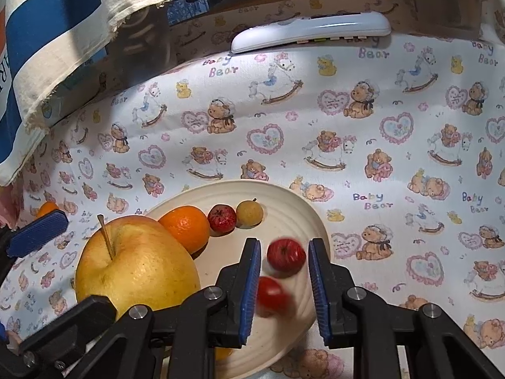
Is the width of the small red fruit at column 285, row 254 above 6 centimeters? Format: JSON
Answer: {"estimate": false}
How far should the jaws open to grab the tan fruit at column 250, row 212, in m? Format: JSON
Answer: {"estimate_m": 0.024}
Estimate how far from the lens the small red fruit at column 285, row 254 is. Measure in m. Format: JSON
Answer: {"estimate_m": 0.167}
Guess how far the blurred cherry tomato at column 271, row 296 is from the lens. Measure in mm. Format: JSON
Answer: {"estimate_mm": 143}
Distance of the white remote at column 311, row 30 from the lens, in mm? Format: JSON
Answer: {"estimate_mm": 175}
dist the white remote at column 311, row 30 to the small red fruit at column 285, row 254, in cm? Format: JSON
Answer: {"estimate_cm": 17.4}
